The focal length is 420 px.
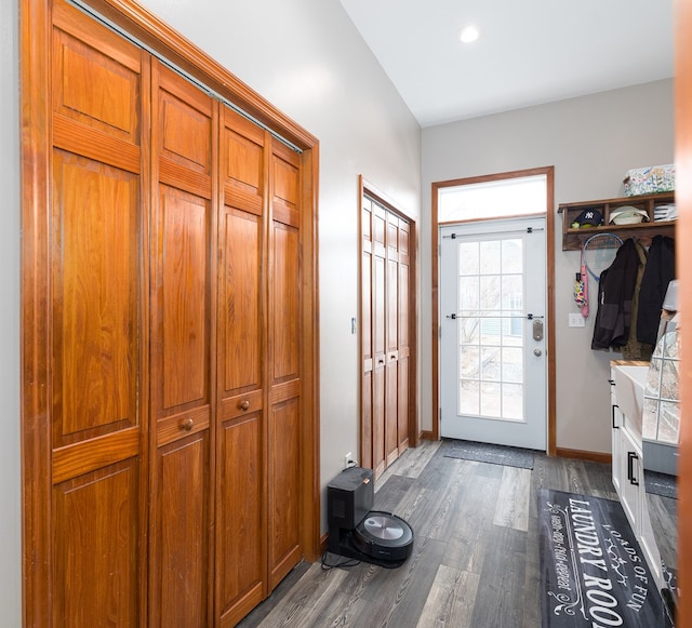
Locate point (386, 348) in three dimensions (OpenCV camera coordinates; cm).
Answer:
(32, 27, 327)

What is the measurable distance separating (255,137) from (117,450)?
1306 mm

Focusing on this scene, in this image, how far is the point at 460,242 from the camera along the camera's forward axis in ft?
13.0

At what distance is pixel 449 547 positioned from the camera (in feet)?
7.33

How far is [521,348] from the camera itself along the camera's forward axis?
3.76 m

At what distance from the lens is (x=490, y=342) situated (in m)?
3.88

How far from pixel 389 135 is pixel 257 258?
6.50ft

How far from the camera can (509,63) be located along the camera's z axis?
304cm

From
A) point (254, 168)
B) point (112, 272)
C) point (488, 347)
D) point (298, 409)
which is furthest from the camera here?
point (488, 347)

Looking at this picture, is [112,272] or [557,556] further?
[557,556]

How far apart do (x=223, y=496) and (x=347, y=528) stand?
832 mm

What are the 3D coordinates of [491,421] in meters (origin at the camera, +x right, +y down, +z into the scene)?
(1.36, 1.00, 3.88)

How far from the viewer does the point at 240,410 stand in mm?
1687

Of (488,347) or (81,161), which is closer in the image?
(81,161)

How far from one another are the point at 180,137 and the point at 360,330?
5.16 ft

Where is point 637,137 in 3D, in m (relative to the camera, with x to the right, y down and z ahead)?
(2.35, -1.42, 3.34)

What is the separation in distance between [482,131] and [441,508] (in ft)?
10.6

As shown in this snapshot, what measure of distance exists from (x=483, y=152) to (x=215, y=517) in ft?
12.0

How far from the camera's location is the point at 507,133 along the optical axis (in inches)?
148

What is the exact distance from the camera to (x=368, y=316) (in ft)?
9.64

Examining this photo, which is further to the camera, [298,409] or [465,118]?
[465,118]

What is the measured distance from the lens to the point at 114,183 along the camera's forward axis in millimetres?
1181

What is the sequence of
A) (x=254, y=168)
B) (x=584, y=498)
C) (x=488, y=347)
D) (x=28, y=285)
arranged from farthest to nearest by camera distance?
(x=488, y=347) → (x=584, y=498) → (x=254, y=168) → (x=28, y=285)
